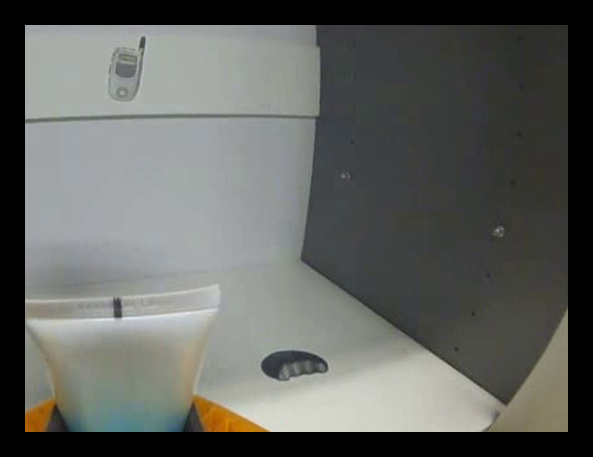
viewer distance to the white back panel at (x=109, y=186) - 31.0 centimetres
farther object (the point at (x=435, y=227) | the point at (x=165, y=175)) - the point at (x=165, y=175)
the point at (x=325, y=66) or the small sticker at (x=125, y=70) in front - the small sticker at (x=125, y=70)
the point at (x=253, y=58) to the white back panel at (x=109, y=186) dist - 17.1 centimetres
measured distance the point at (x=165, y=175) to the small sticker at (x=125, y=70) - 10.0 centimetres
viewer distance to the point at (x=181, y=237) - 36.0 centimetres
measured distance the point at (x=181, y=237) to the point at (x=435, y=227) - 20.8 centimetres
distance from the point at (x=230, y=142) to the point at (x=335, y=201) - 10.8 centimetres
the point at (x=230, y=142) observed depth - 34.9 centimetres
